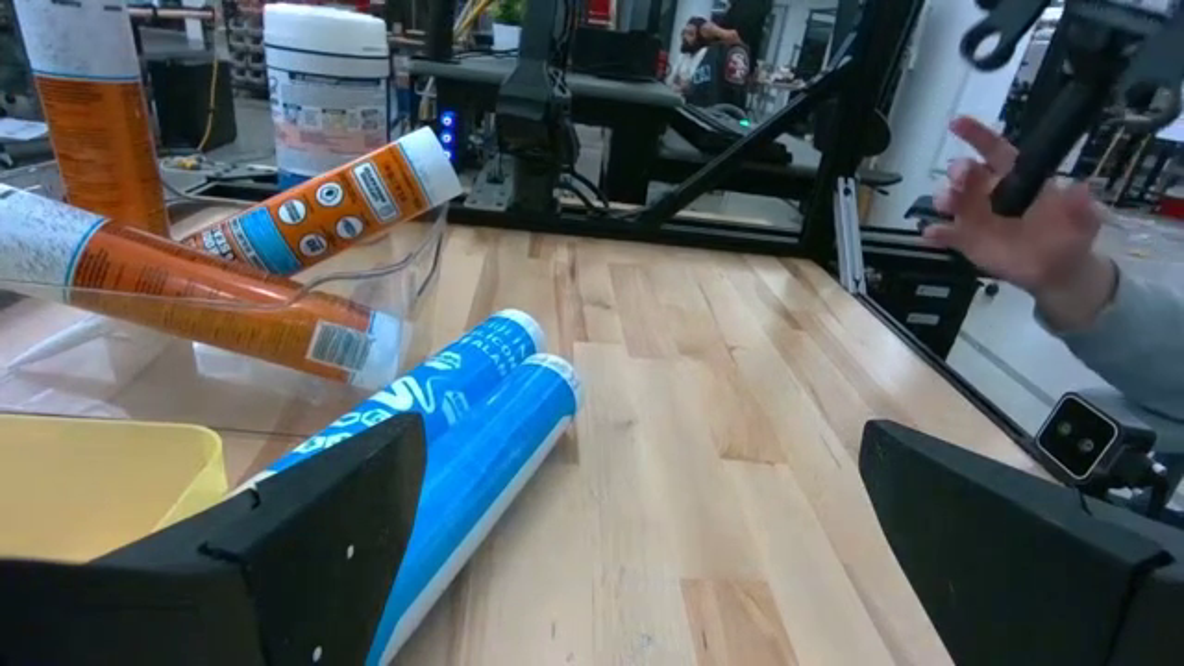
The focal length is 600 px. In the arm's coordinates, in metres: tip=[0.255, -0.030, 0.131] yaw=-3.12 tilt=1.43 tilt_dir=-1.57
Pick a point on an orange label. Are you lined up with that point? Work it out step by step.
Orange label: at (97, 111)
Where the gripper would land if it went straight down: below the picture
Gap right in the picture ~ -0.296 m
Gap up in the picture ~ 0.270 m
Picture right, in the arm's axes = (cos(yaw), sin(yaw)) = (cos(-3.12), sin(-3.12)) = (-1.000, -0.022)
Picture up, in the arm's axes = (-sin(yaw), cos(yaw)) = (0.022, -1.000)
Move = gap right * picture right + gap up * picture up = -0.296 * (-1.000, -0.022) + 0.270 * (0.022, -1.000) = (0.302, -0.263) m
Target = tip + move = (0.255, -0.030) + (0.302, -0.263) = (0.557, -0.293) m
Distance to move = sqrt(0.302**2 + (-0.263)**2) = 0.400 m
Lined up (within 0.02 m)? 0.400 >= 0.02, so no
